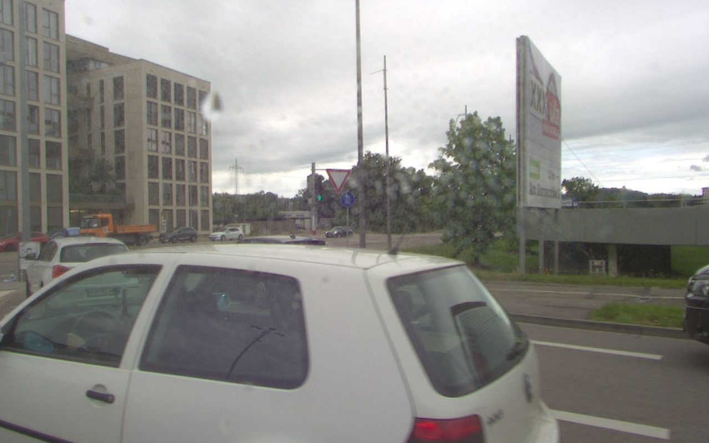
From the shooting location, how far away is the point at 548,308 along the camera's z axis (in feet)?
32.9

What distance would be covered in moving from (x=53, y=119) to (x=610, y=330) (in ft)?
209

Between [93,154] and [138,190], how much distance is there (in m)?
9.54

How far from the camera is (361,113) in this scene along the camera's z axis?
735 inches

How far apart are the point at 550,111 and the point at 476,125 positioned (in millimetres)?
14738

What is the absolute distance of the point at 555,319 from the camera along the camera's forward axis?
30.2 ft

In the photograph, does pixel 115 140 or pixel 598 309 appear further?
pixel 115 140

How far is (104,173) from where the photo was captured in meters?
68.9

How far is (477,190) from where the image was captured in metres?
30.0

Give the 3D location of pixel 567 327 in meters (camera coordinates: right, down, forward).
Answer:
(3.38, 1.63, 9.04)

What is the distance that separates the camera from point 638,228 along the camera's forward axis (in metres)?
21.0

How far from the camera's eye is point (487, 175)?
97.3ft

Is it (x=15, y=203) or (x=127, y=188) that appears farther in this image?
(x=127, y=188)

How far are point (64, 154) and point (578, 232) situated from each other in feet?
185

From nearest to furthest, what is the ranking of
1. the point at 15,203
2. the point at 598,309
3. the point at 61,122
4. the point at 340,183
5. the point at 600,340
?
1. the point at 600,340
2. the point at 598,309
3. the point at 340,183
4. the point at 15,203
5. the point at 61,122

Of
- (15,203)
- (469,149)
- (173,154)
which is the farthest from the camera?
(173,154)

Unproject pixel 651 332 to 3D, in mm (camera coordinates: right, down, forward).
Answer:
(4344, 1574, 8442)

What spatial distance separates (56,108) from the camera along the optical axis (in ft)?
193

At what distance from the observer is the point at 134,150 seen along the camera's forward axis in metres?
71.8

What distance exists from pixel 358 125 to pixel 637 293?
10.0 m

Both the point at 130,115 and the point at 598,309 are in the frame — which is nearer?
the point at 598,309

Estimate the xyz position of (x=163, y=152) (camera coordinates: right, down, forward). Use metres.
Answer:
(-26.69, -9.34, 74.14)

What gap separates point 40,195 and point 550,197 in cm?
5663
